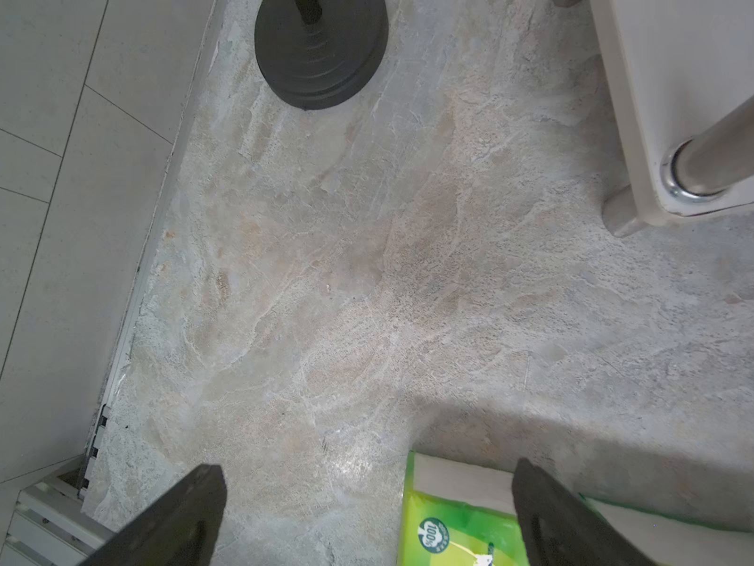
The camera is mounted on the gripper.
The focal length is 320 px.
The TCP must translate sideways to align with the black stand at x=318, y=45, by 41mm left.
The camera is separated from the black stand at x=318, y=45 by 245mm.
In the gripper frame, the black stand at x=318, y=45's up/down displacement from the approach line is 139mm up.
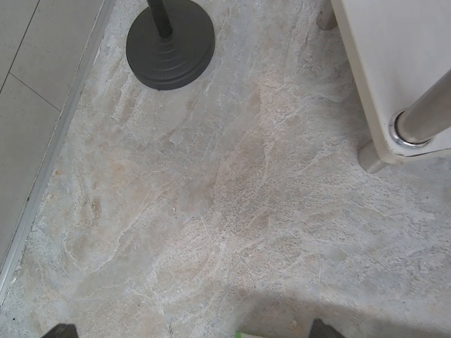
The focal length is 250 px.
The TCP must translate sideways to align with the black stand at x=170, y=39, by 29mm left.
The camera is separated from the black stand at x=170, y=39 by 299mm.
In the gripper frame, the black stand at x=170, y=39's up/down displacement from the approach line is 100mm up.
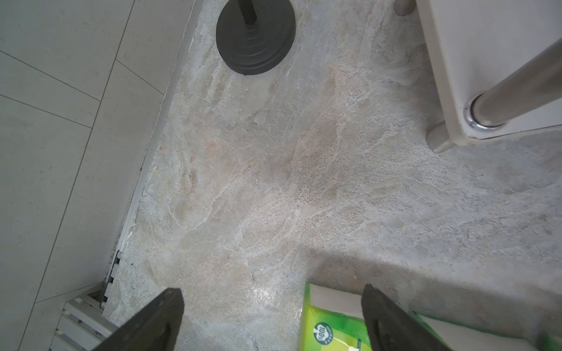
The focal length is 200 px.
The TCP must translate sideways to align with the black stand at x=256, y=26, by 22mm left.
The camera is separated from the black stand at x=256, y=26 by 255mm.
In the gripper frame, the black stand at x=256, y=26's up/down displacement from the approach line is 143mm up.
